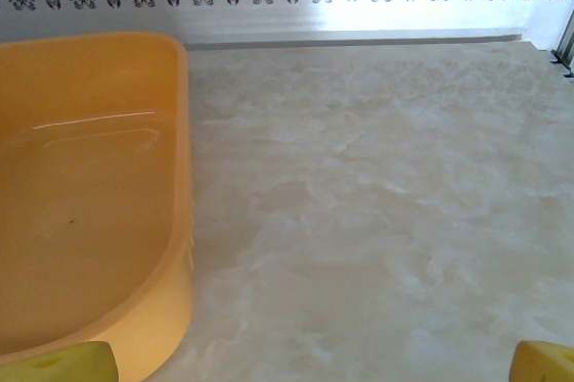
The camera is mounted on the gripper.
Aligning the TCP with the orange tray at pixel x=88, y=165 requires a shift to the left.
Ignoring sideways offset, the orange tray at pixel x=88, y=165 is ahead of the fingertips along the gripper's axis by 8 in.
